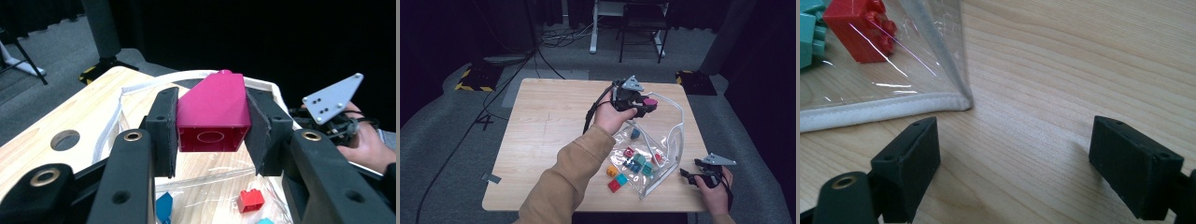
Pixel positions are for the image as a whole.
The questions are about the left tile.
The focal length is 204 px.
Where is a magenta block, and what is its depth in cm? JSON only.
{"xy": [214, 113], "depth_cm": 10.8}
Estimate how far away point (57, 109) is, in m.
0.432
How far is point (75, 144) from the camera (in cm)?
38.4
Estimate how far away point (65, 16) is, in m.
2.161
